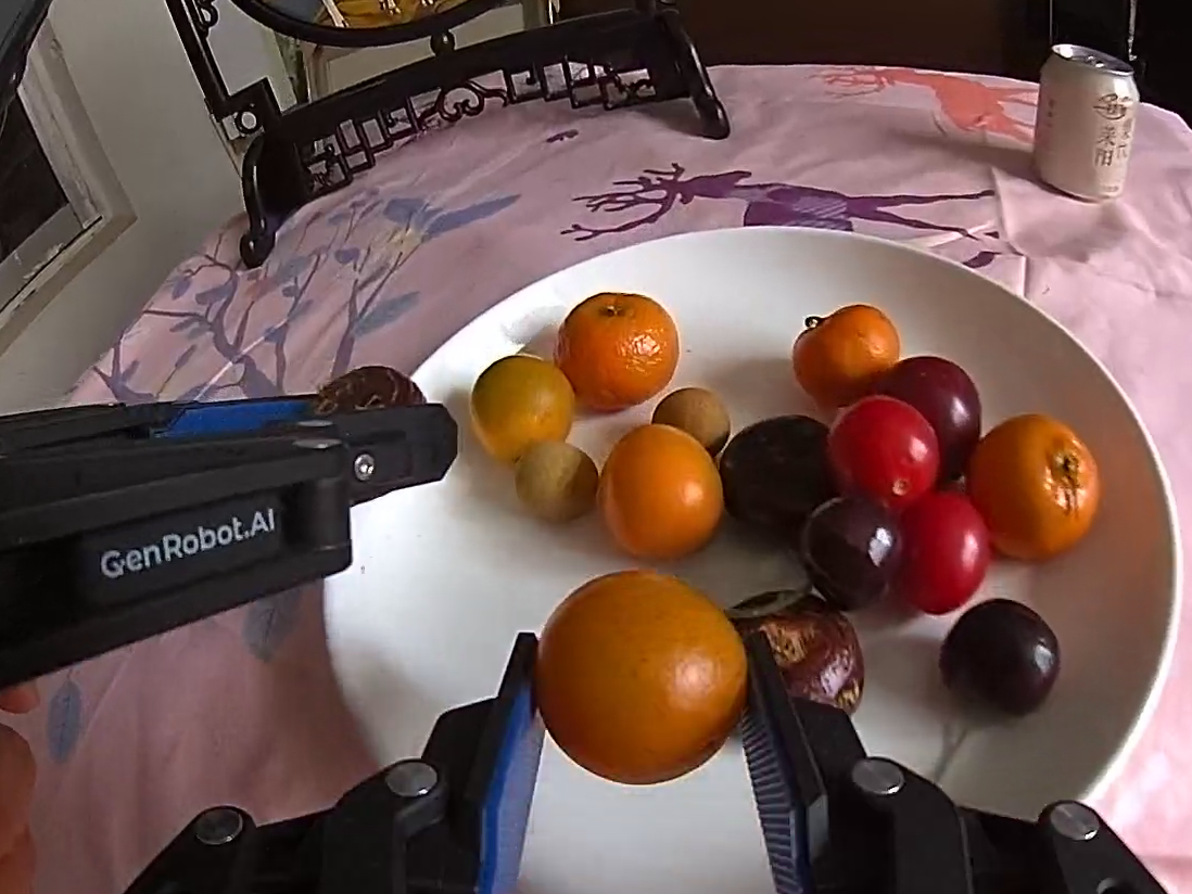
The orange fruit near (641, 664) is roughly 1.4in across.
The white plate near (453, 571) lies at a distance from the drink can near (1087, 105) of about 15.9in.
